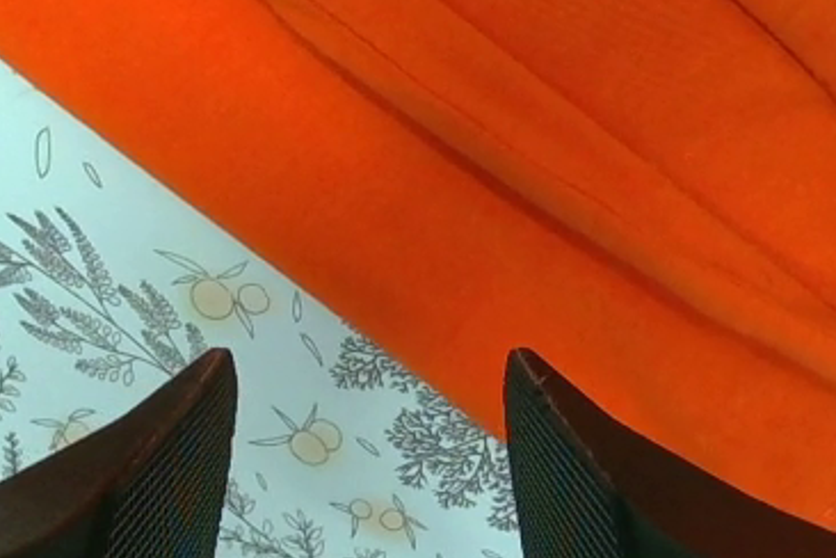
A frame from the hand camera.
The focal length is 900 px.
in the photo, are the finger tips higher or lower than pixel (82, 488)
higher
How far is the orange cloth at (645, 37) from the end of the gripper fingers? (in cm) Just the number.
9.9
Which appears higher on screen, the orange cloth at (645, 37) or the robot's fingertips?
the orange cloth at (645, 37)
